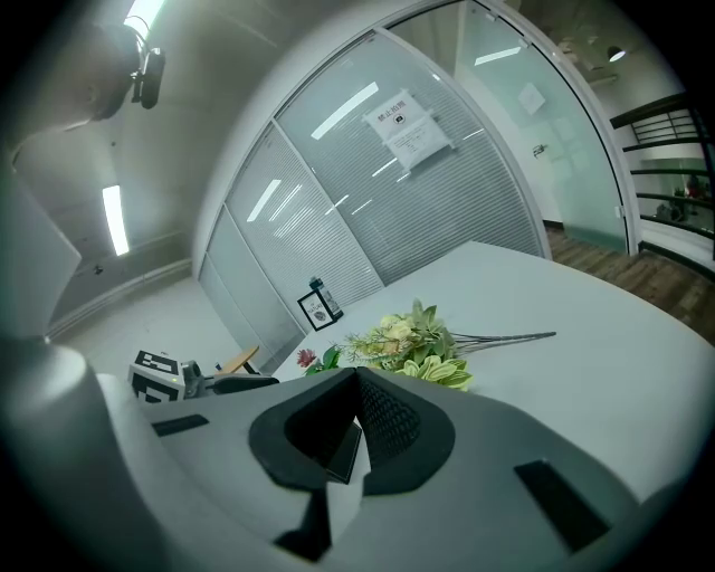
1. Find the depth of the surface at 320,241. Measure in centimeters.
129 cm.
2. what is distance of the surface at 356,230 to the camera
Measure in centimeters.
115 cm.
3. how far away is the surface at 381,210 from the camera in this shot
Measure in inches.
41 in.
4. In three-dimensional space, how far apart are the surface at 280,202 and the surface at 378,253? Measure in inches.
37 in.
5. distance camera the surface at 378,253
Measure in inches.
45 in.
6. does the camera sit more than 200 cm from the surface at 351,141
No.
